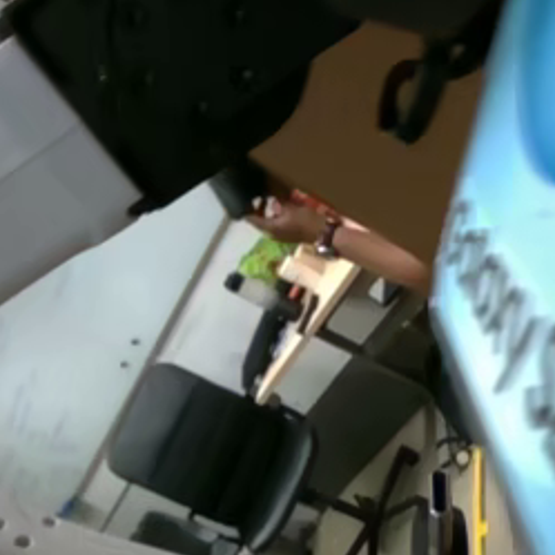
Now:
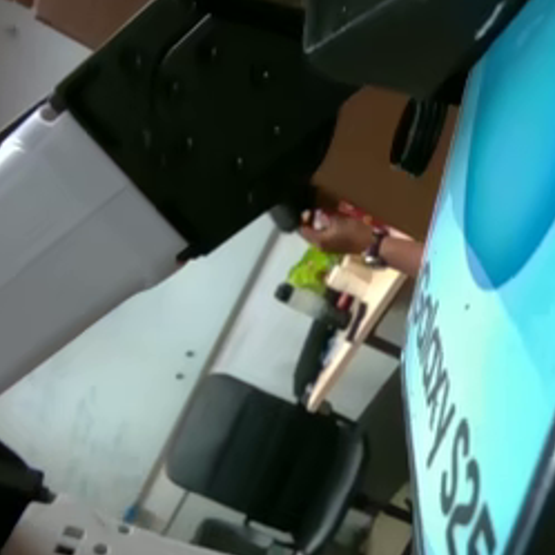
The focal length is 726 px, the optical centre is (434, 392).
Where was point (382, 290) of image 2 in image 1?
[335, 282]
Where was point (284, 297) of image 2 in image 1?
[234, 287]
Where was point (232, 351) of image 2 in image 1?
[179, 340]
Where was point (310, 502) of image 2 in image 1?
[257, 496]
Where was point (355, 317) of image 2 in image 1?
[307, 309]
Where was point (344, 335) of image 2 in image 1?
[295, 327]
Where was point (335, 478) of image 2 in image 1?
[282, 471]
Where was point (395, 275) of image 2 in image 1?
[349, 266]
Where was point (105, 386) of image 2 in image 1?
[44, 373]
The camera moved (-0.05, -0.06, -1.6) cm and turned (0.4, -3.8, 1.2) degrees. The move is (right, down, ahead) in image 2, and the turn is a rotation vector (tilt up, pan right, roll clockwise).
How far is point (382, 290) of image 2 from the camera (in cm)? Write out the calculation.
Same point in image 1: (335, 282)
Lens distortion: small
Corrected for the turn = (335, 282) rotated by (-0.4, 3.8, -1.2) degrees = (382, 289)
Parallax in y = 289 − 290 = -1 px, too small to triangulate
Depth ≈ 225.5 cm
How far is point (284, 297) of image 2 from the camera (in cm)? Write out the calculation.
Same point in image 1: (234, 287)
Lens distortion: small
Corrected for the turn = (234, 287) rotated by (-0.4, 3.8, -1.2) degrees = (283, 297)
Parallax in x = 283 − 284 = -1 px, too small to triangulate
Depth ≈ 251.2 cm
